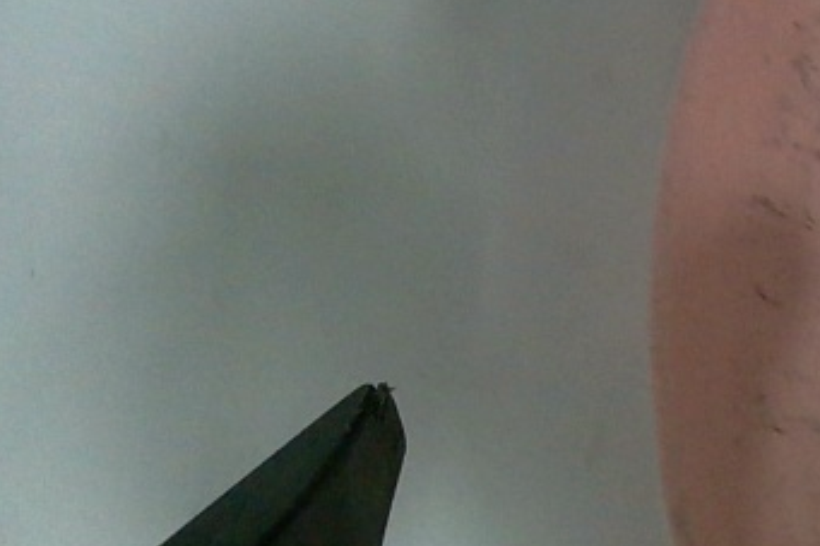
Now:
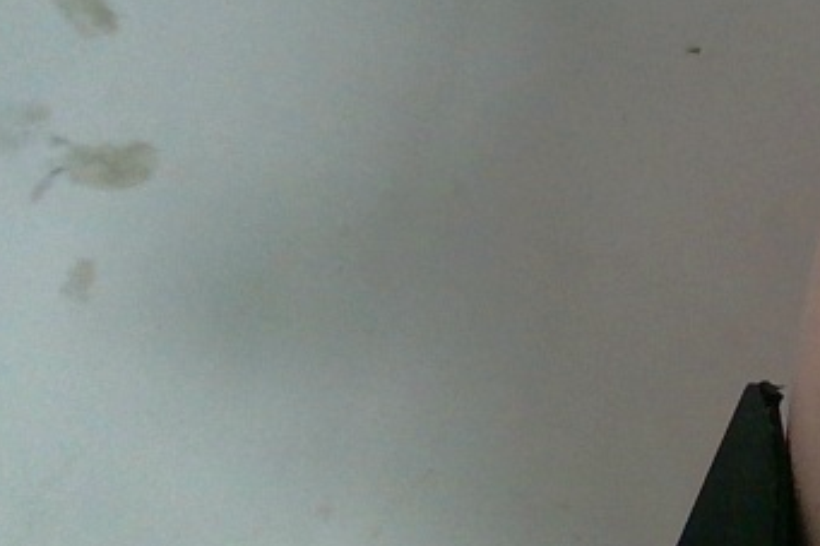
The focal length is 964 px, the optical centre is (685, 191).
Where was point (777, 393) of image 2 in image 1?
on the gripper
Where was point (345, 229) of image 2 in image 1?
[156, 214]
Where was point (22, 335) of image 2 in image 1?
out of view
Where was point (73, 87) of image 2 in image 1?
out of view
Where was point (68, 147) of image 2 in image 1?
out of view
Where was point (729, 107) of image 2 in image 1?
out of view
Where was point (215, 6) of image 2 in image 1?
out of view
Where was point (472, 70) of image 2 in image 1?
out of view
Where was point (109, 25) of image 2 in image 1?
out of view
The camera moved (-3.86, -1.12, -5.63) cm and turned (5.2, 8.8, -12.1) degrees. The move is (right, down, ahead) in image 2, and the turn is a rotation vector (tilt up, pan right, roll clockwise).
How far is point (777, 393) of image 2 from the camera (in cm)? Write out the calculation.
Match in image 1: it moves with the camera, so can't triangulate
Depth by eye ≈ 9.2 cm
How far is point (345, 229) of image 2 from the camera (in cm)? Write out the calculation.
Match in image 1: (156, 214)
Lens distortion: small
Without the rotation = (156, 214) rotated by (-5.2, -8.8, 12.1) degrees = (-58, 168)
Shift in x = -58 - 345 = -403 px
Pixels from centre = -58 - 685 = -743 px
Depth = (focal length · move right - pixels from centre · move ahead) / shift = (964 · (-3.86) - (-743) · (-5.63)) / (-403) = (-3721.04 - 4183.09) / (-403) = -7904.13 / (-403) = 19.6 cm
